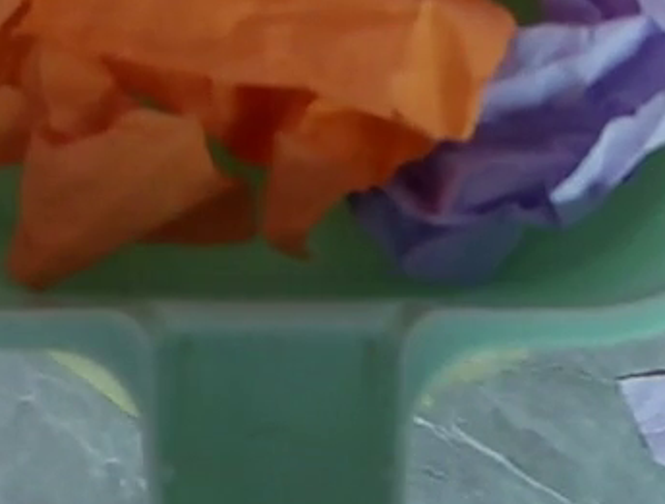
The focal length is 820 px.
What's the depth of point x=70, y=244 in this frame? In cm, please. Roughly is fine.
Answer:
10 centimeters
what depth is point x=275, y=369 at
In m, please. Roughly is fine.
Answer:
0.07 meters
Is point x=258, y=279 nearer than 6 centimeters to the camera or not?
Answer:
no
